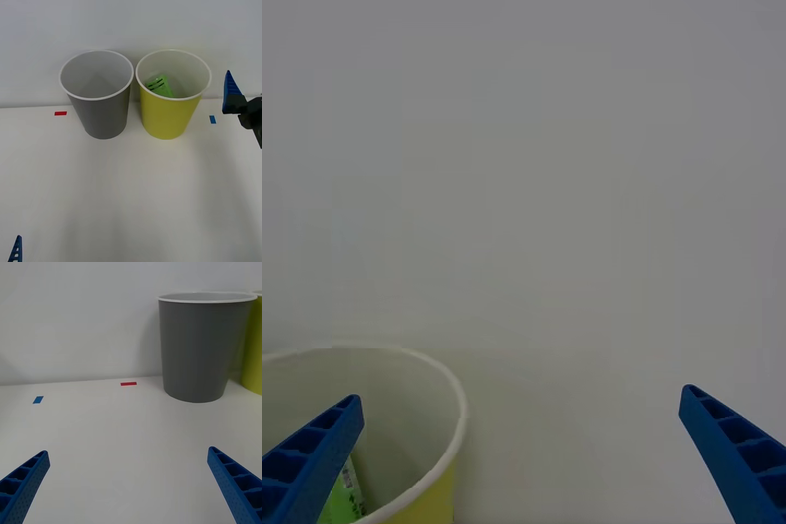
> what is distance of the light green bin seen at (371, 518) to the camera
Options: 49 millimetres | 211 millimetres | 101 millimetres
211 millimetres
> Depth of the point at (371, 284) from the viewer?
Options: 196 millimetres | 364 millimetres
364 millimetres
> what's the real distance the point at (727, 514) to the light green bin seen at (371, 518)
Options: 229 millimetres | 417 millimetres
417 millimetres
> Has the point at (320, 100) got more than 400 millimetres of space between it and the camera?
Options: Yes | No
No
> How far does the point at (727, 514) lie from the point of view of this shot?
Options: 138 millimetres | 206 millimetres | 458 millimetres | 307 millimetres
458 millimetres
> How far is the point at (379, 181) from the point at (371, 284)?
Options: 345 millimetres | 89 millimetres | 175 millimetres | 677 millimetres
89 millimetres
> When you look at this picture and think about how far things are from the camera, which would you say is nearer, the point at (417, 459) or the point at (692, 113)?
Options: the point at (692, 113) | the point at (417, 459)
the point at (692, 113)
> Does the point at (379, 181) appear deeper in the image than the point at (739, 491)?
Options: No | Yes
Yes
